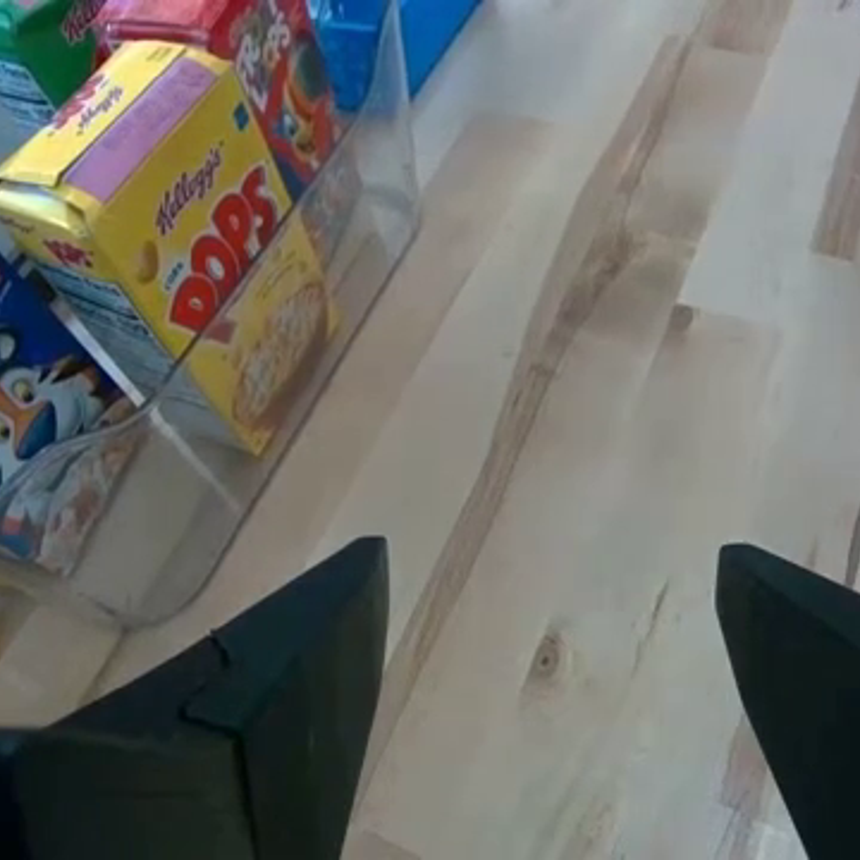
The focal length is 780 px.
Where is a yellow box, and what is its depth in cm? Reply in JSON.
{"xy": [139, 201], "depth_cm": 21.0}
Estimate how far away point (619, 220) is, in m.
0.347
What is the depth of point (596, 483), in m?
0.281
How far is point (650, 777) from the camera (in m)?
0.228
